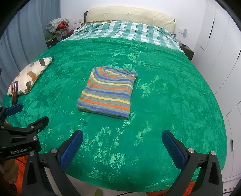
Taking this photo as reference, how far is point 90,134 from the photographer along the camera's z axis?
265 mm

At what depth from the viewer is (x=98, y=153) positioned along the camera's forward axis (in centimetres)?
23.5

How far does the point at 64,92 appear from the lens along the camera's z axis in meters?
0.354

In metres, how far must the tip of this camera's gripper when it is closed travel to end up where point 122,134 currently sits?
0.156

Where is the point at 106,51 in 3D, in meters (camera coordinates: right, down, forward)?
(-0.110, -0.388, 0.611)

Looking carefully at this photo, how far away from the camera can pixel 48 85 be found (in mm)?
383

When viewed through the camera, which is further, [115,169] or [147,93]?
[147,93]

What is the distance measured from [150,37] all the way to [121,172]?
4.965 feet

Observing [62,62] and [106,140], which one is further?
[62,62]

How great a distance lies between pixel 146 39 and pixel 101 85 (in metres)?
1.058

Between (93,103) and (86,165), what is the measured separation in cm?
21.0

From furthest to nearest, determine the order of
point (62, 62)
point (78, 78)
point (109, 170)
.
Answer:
point (62, 62), point (78, 78), point (109, 170)

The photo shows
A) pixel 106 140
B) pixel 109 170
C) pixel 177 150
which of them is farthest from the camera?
pixel 106 140

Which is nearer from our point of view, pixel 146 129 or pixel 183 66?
pixel 146 129

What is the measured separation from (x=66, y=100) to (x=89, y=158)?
0.785 ft

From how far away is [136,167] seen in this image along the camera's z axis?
0.217m

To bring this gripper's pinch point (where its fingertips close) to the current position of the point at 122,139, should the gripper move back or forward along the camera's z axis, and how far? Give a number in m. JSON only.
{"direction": "forward", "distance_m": 0.136}

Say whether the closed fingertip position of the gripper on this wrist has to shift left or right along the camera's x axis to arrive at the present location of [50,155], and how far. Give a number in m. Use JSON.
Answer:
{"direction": "left", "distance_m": 0.060}

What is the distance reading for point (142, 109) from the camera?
0.331 m

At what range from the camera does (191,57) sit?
1261 mm

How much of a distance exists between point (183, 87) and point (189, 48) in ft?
5.310

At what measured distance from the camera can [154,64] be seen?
0.523 metres

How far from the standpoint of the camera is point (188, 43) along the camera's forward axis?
1.293 meters

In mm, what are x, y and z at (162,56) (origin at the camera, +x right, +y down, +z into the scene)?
(323, -375, 626)

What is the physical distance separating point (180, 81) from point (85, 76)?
0.520 metres

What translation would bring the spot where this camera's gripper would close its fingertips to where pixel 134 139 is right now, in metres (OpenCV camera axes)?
(0.039, 0.073, 0.137)

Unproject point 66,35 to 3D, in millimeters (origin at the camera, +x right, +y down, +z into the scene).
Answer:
(-1211, -1482, 1364)
